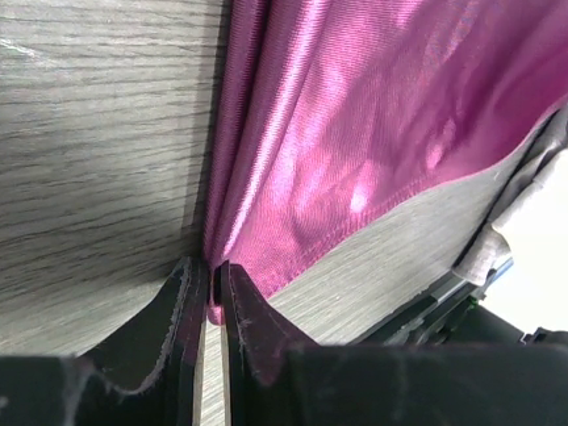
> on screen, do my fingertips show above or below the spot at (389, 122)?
Below.
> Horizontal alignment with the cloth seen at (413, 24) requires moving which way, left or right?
right
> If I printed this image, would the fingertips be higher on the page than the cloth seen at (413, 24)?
No.
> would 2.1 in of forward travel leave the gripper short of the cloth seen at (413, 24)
Yes.
